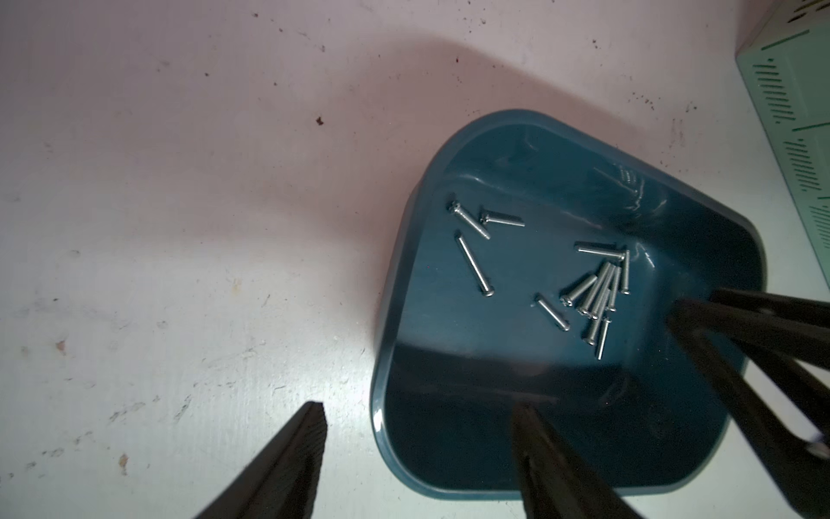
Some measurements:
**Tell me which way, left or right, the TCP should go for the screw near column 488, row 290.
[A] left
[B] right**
B

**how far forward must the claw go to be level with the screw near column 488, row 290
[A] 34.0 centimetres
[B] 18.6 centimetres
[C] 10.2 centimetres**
C

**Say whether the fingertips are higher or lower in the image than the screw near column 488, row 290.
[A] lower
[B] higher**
A

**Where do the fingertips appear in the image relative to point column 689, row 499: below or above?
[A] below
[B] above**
B

